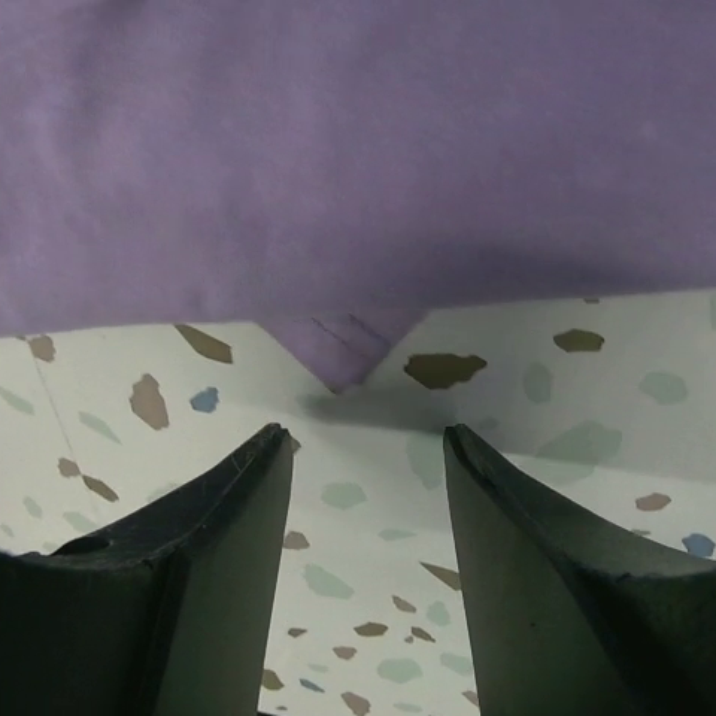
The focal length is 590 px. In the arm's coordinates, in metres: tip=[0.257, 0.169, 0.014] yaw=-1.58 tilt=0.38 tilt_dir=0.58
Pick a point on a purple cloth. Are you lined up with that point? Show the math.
Purple cloth: at (109, 163)
Spot straight below the gripper: (371, 421)
Error right in the image ≈ -0.043 m
Error up in the image ≈ 0.070 m
Image right, in the arm's axes = (cos(yaw), sin(yaw)) = (cos(-1.58), sin(-1.58)) = (-0.009, -1.000)
Image up, in the arm's axes = (-sin(yaw), cos(yaw)) = (1.000, -0.009)
Move = error right · image right + error up · image up = -0.043 · (-0.009, -1.000) + 0.070 · (1.000, -0.009) = (0.070, 0.042) m
Goal = tip + move = (0.257, 0.169) + (0.070, 0.042) = (0.327, 0.211) m
Length of the move = √(0.070² + 0.042²) = 0.082 m
Lined up (within 0.02 m)? 0.082 ≥ 0.02, so no
